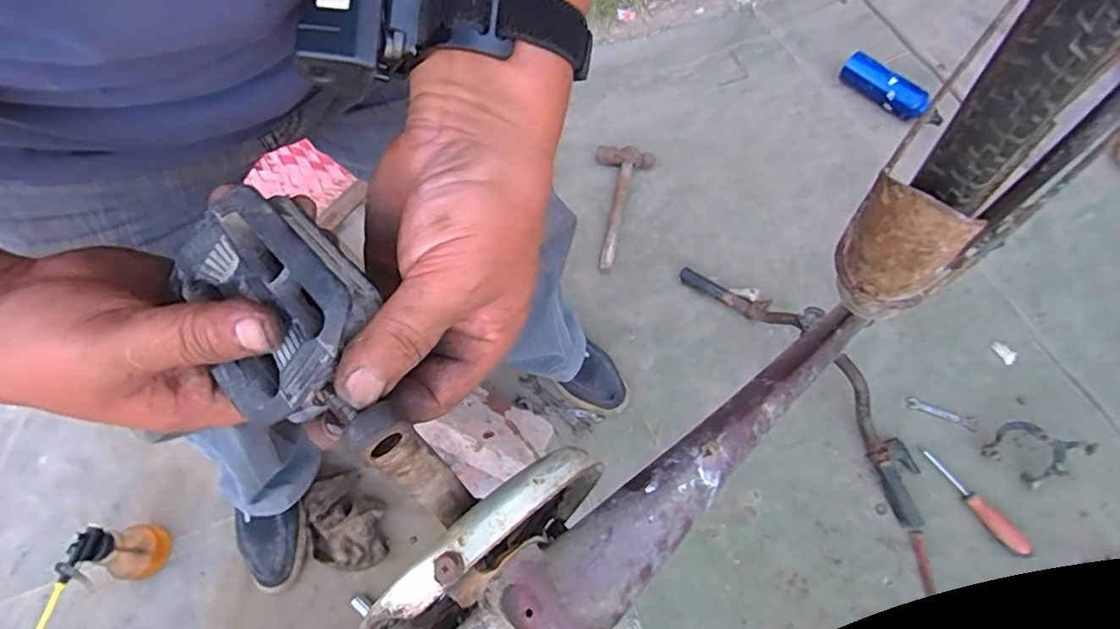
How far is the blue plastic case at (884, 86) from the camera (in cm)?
125.2
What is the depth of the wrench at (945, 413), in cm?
93.6
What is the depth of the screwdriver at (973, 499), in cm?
86.8
